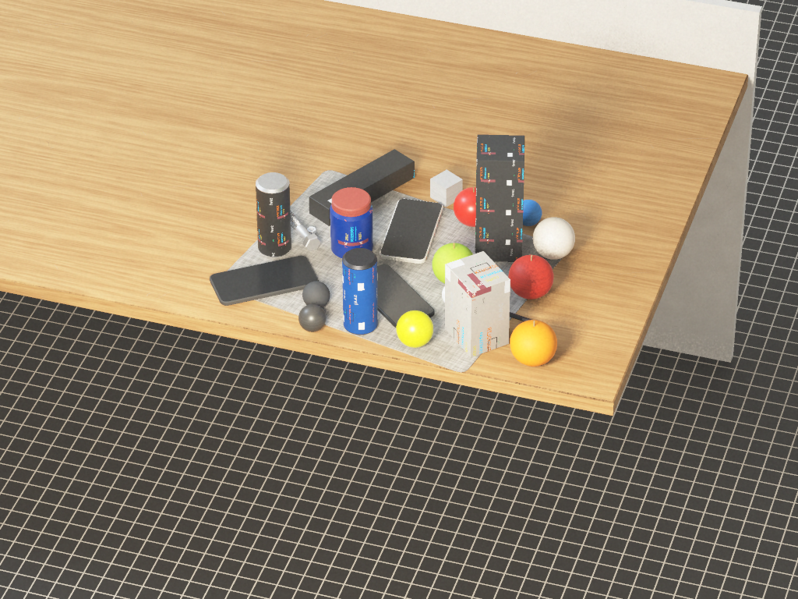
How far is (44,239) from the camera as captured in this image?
4.972m

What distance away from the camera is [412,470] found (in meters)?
5.494

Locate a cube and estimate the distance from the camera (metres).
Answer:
(445, 187), 5.016 metres

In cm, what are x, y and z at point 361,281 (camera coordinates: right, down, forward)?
(-5.6, -2.6, 471.0)

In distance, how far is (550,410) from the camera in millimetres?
5620

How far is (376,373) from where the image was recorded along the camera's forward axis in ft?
18.706

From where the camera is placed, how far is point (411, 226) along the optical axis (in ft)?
16.338

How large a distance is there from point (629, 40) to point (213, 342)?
0.996 meters

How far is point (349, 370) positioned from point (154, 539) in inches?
21.93

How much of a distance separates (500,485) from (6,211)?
1.031 meters

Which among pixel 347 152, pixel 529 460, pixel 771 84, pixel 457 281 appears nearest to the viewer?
pixel 457 281

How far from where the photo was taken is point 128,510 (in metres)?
5.415

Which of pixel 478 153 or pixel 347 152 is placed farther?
pixel 347 152

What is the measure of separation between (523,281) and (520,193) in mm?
141

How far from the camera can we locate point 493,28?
5.437m

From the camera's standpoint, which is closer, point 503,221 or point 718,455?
point 503,221

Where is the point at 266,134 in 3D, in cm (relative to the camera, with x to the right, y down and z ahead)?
(-22.1, -27.5, 519.6)

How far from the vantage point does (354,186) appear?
501.8cm
